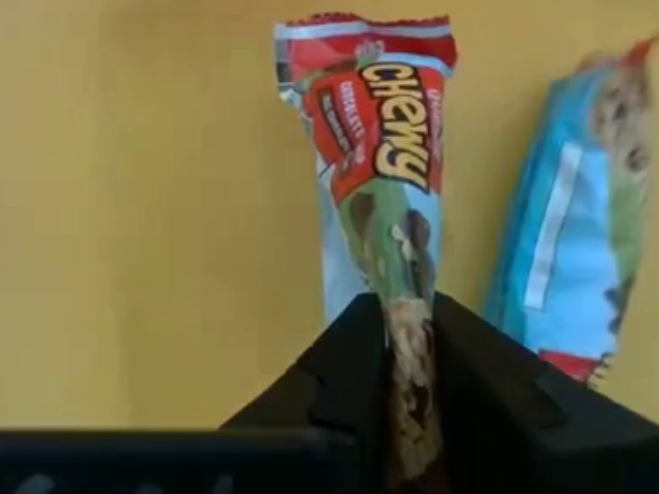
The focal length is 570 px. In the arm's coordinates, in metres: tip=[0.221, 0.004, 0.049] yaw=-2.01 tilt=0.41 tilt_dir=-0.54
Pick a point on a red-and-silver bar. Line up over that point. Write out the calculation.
Red-and-silver bar: pixel (374, 144)
Spot straight below the gripper: (371, 289)
Gap right in the image ≈ -0.006 m
Gap up in the image ≈ 0.031 m
Image right, in the arm's axes = (cos(yaw), sin(yaw)) = (cos(-2.01), sin(-2.01)) = (-0.425, -0.905)
Image up, in the arm's axes = (-sin(yaw), cos(yaw)) = (0.905, -0.425)
Move = gap right · image right + gap up · image up = -0.006 · (-0.425, -0.905) + 0.031 · (0.905, -0.425) = (0.031, -0.008) m
Goal = tip + move = (0.221, 0.004) + (0.031, -0.008) = (0.252, -0.004) m
Length of the move = √(0.031² + (-0.008)²) = 0.032 m
Lined up before moving (within 0.02 m)? 0.032 ≥ 0.02, so no
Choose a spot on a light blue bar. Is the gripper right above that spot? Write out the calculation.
Light blue bar: pixel (579, 223)
Spot straight below the gripper: (371, 289)
Gap right in the image ≈ 0.050 m
Gap up in the image ≈ 0.018 m
Image right, in the arm's axes = (cos(yaw), sin(yaw)) = (cos(-2.01), sin(-2.01)) = (-0.425, -0.905)
Image up, in the arm's axes = (-sin(yaw), cos(yaw)) = (0.905, -0.425)
Move = gap right · image right + gap up · image up = 0.050 · (-0.425, -0.905) + 0.018 · (0.905, -0.425) = (-0.005, -0.053) m
Goal = tip + move = (0.221, 0.004) + (-0.005, -0.053) = (0.216, -0.049) m
Length of the move = √((-0.005)² + (-0.053)²) = 0.053 m
Lined up (within 0.02 m)? 0.053 ≥ 0.02, so no
